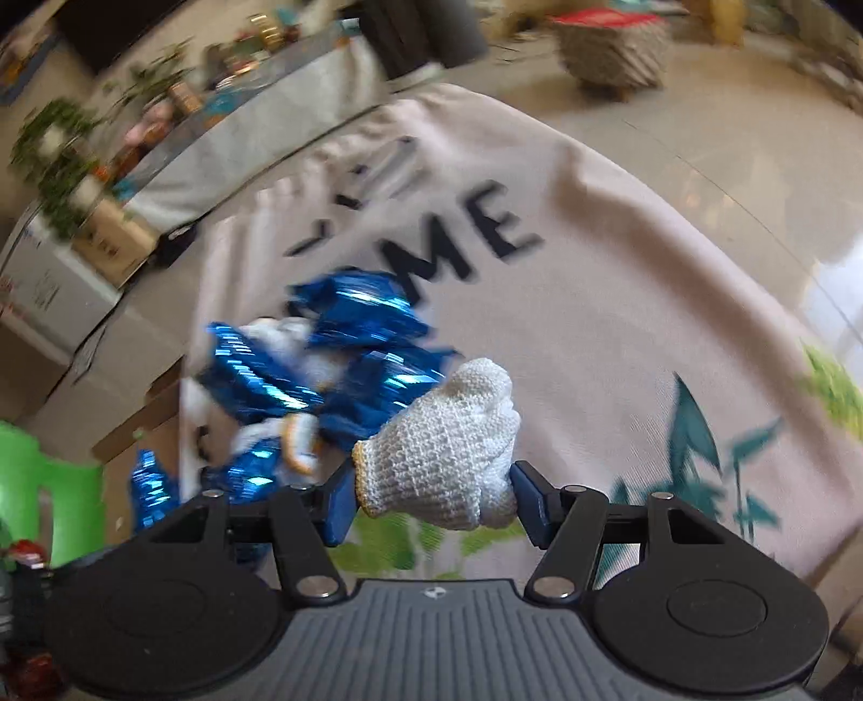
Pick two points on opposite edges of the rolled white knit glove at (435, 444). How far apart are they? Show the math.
True size ≈ 4.6 cm
Edge pixels: (432, 525), (438, 386)
Size in the image = sqrt((438 - 432)^2 + (525 - 386)^2) = 139 px
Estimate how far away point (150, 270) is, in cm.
149.1
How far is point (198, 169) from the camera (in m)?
1.288
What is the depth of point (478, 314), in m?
0.302
